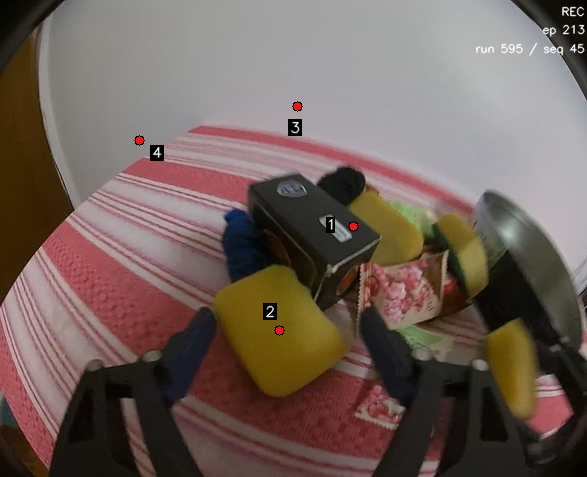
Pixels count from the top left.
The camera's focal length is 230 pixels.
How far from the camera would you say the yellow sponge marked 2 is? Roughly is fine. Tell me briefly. About 4 inches from the camera.
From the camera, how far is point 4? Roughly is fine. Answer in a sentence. I'd estimate 17 inches.
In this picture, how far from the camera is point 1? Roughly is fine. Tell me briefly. About 5 inches from the camera.
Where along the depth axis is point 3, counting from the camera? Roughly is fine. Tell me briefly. Roughly 14 inches.
